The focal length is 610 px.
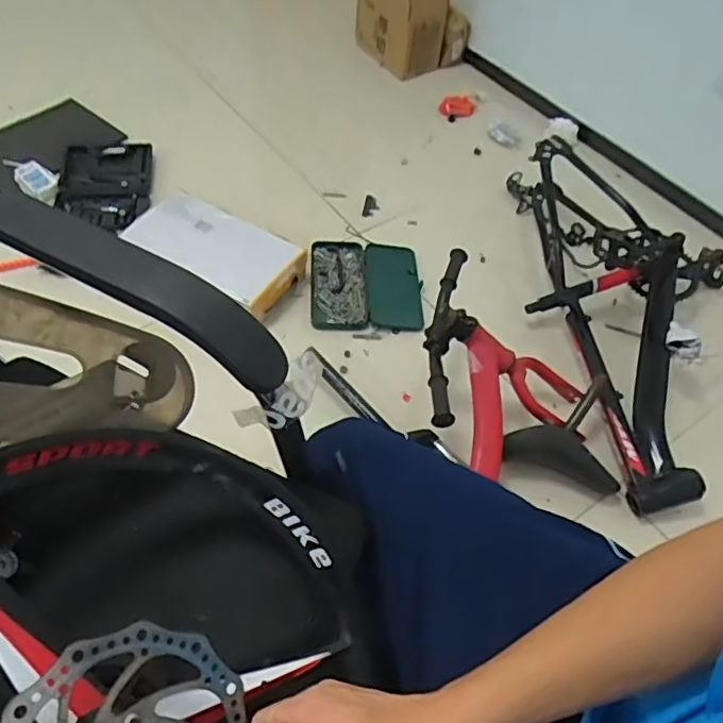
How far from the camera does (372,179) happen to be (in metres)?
1.570

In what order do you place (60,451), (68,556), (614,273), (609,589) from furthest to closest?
(614,273)
(68,556)
(60,451)
(609,589)

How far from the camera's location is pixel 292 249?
1334 millimetres

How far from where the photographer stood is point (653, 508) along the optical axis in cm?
108.2

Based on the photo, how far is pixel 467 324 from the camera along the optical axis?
1.036 metres

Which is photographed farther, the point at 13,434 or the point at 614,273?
the point at 614,273

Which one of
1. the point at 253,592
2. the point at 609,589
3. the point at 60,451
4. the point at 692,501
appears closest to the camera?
the point at 609,589

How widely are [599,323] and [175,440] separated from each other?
43.10 inches

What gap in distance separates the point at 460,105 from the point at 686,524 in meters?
1.282

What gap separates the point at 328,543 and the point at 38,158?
1405 millimetres

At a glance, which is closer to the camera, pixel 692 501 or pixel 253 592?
pixel 253 592

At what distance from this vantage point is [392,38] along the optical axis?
6.401 feet

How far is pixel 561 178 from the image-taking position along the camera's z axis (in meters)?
1.432

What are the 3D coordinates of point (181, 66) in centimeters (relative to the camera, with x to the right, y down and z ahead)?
(-55.1, -90.2, 187.6)

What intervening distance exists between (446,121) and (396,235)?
47.1 cm

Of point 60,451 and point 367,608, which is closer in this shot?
point 60,451

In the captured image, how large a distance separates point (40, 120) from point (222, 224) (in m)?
0.681

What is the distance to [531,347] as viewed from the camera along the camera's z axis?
142.5 centimetres

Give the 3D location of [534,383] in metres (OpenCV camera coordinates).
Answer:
(0.340, 0.043, 1.206)

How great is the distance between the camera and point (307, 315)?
4.234ft

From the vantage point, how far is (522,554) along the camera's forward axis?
552 millimetres

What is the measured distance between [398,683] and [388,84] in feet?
5.370

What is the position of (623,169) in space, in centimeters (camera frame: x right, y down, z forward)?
(70.9, -51.9, 165.9)
